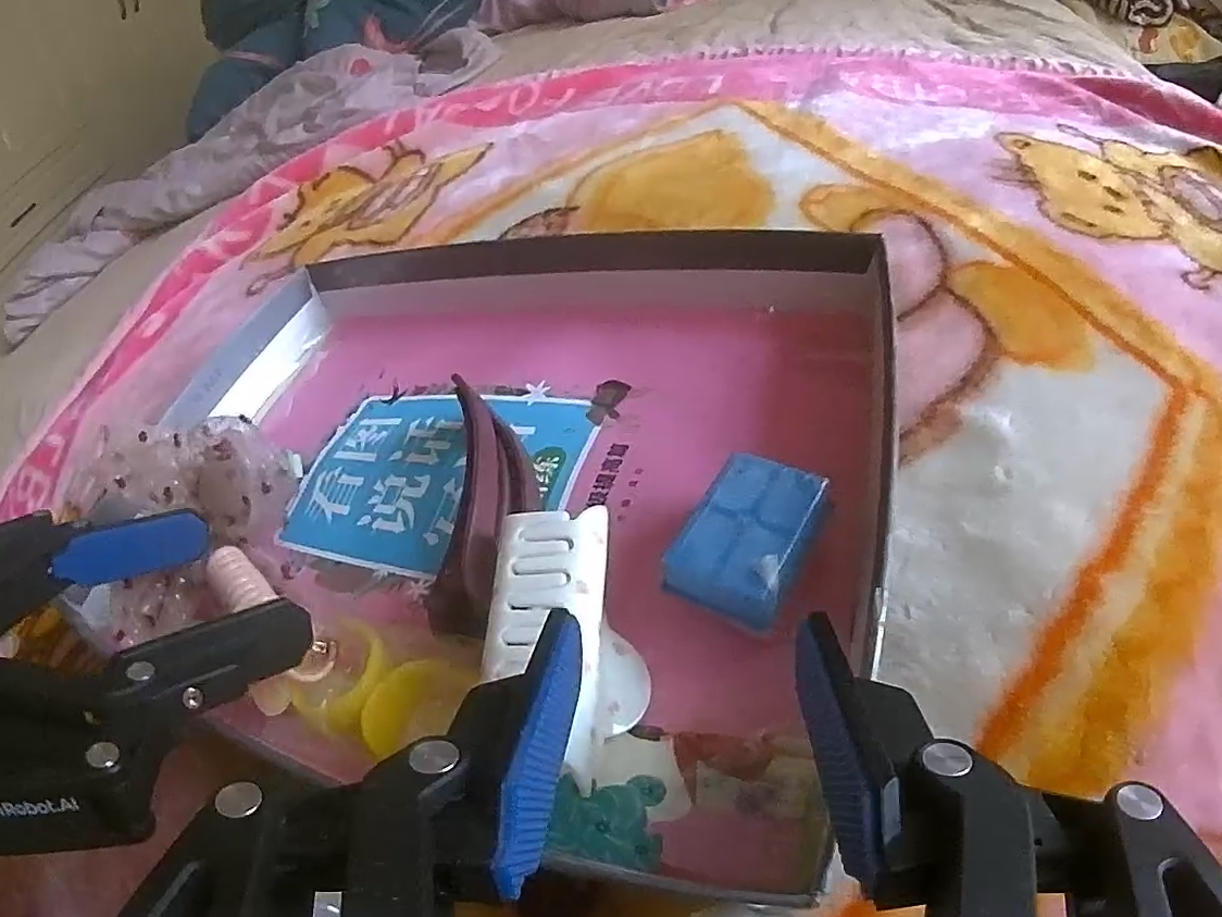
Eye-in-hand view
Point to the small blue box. x=745, y=530
